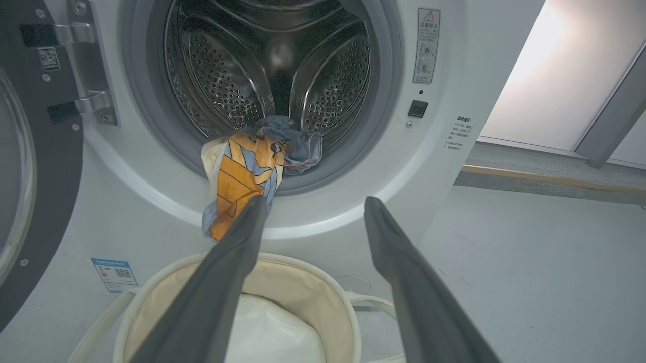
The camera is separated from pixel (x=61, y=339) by 44.5 centimetres.
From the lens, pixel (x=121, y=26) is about 25.8 centimetres away.
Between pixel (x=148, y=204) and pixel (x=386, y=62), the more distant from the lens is pixel (x=148, y=204).
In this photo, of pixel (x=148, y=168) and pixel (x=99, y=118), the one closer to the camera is pixel (x=99, y=118).
